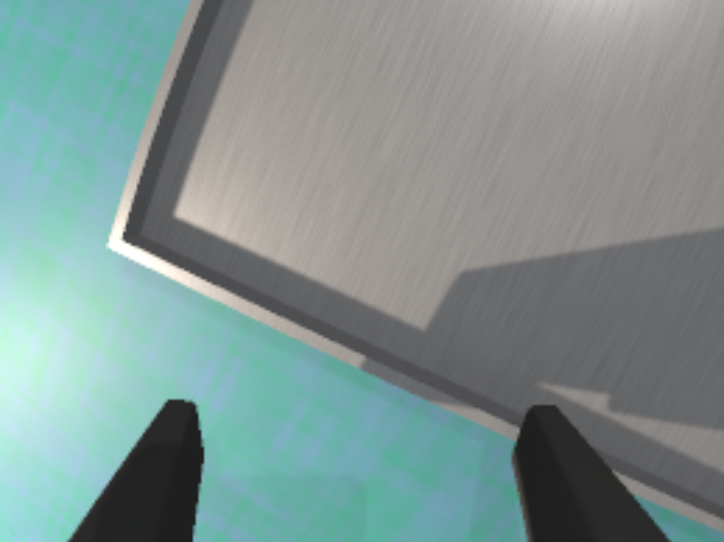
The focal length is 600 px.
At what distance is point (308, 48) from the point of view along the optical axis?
12.5 centimetres

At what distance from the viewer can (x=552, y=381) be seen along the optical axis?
0.13 metres

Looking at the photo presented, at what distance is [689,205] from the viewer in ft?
0.38

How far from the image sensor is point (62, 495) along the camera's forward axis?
0.545 ft

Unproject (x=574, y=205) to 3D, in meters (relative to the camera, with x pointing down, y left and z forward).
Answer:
(-0.014, -0.045, 0.122)

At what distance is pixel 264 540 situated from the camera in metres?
0.15

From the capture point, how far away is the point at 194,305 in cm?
14.5

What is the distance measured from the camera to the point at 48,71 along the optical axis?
5.52 inches

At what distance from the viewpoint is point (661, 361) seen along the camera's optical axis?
4.88 inches
